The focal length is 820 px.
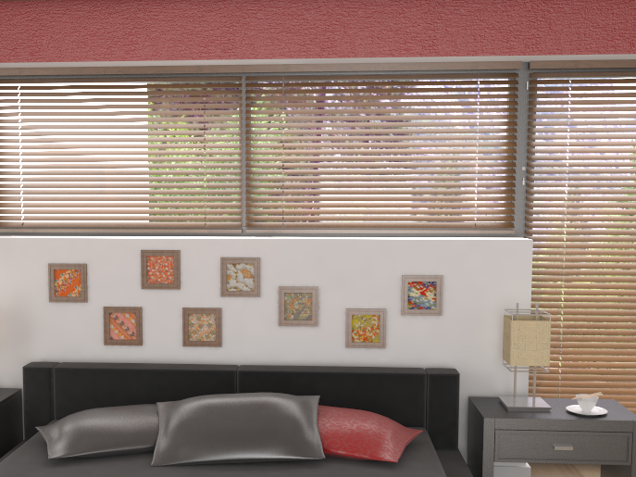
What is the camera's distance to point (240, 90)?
14.4ft

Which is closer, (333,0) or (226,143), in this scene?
(333,0)

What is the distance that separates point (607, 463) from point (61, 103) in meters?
3.28

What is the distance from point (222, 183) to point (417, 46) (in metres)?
1.22

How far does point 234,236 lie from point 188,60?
93 cm

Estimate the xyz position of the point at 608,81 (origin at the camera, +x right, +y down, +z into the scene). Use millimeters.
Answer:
(1475, -793, 4340)

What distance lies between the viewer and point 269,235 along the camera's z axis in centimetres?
443

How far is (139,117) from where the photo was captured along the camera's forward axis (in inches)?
175

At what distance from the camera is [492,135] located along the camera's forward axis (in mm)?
4376

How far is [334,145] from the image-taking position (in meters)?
4.37

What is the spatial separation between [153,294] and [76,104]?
1161 mm

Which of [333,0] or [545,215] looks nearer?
[333,0]

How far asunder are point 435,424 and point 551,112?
1739mm

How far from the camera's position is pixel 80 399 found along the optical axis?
3979 mm

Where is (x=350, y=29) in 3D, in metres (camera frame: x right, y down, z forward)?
(0.16, -1.04, 4.17)

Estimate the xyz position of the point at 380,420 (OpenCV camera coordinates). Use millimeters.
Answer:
(269, 792, 3555)

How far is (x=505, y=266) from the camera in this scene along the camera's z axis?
4.11 meters

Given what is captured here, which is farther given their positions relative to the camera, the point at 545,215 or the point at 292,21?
the point at 545,215

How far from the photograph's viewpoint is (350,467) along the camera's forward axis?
10.9 ft

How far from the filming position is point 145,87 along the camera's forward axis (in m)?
4.36

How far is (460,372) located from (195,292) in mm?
1392
